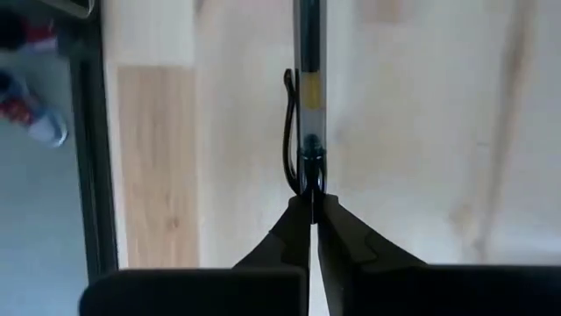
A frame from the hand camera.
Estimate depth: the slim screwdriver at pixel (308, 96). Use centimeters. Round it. About 10 cm.
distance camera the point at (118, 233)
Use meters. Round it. Maybe 0.17 m.
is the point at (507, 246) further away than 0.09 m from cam Yes
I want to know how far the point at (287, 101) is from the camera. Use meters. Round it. Its depth is about 0.16 m.
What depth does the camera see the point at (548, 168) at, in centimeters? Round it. I'd estimate 16 cm.
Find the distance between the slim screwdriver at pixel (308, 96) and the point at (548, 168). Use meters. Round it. They're about 0.16 m apart.
